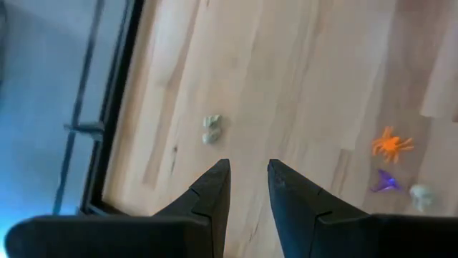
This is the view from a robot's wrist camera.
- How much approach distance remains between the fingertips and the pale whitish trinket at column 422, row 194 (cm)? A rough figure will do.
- 8 centimeters.
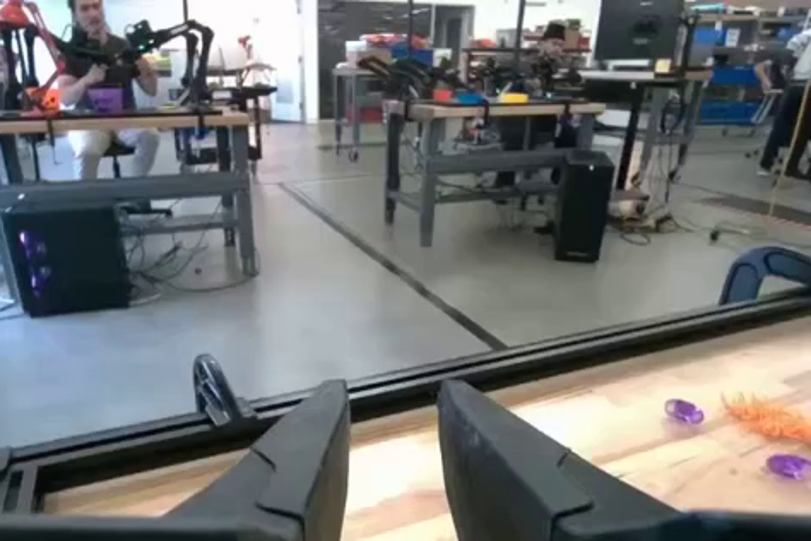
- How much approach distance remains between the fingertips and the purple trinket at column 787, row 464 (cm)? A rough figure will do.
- 19 centimeters.
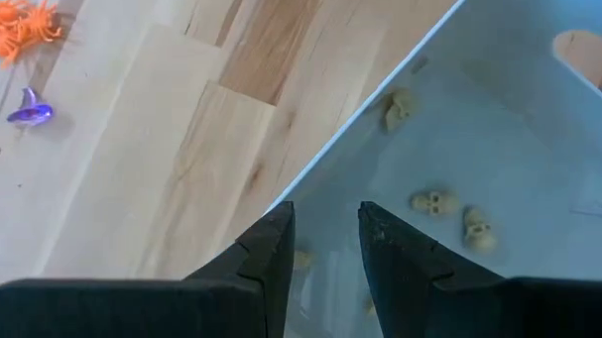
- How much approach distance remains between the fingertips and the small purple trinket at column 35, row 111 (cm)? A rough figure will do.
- 9 centimeters.
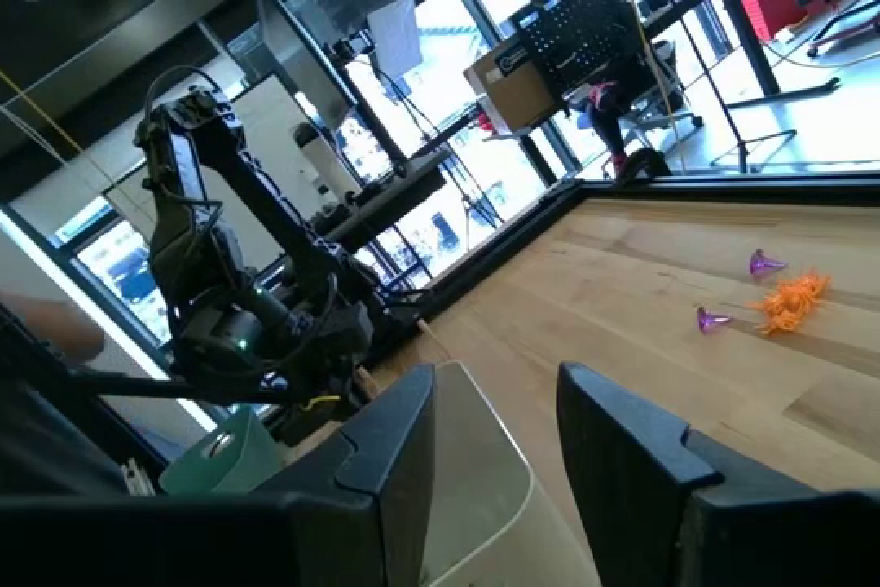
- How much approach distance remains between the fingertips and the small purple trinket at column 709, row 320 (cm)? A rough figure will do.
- 26 centimeters.
